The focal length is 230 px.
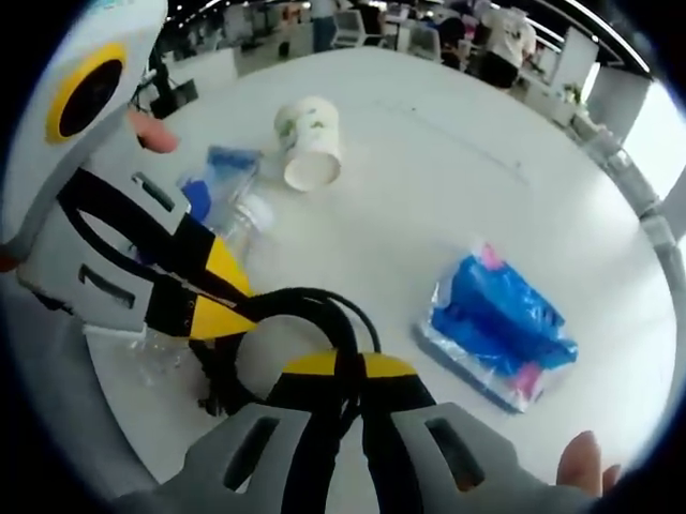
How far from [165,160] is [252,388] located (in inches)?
14.35

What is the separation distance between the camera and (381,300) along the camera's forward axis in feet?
0.538

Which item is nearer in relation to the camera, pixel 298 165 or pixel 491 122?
pixel 298 165

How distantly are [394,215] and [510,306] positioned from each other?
0.417 feet

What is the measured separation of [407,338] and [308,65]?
2.291ft

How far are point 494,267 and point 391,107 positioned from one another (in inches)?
12.02

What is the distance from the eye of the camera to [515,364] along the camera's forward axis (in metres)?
0.123

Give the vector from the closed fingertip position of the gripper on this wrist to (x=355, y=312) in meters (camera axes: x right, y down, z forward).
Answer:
(-0.006, -0.016, 0.018)

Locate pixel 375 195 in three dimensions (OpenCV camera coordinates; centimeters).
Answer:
(2.7, -5.6, 21.5)

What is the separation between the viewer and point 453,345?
137mm

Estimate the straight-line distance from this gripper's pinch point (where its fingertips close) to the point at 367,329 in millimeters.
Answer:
24

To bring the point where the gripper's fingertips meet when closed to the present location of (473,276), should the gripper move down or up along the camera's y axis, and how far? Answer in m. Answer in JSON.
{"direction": "up", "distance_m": 0.040}

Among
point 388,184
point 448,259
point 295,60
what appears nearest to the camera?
point 448,259

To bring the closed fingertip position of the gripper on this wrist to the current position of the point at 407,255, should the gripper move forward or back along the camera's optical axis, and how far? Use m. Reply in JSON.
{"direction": "forward", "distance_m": 0.056}

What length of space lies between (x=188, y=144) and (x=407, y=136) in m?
0.349

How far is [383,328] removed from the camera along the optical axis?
0.154 meters

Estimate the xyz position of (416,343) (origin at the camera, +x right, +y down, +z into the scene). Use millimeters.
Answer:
(49, 65, 148)

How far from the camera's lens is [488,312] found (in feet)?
0.425

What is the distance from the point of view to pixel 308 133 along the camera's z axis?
7.00 inches

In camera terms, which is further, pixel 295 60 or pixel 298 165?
pixel 295 60

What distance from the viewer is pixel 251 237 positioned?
176 millimetres

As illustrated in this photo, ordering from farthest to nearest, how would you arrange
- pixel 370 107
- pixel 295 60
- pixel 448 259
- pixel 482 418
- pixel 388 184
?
1. pixel 295 60
2. pixel 370 107
3. pixel 388 184
4. pixel 448 259
5. pixel 482 418

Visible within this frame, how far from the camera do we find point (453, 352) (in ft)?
0.443

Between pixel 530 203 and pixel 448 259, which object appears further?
pixel 530 203

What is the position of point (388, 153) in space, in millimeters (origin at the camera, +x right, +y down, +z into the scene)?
(49, -119, 252)

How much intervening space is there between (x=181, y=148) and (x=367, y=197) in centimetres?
32.3

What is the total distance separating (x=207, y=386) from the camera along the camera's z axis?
0.123 meters
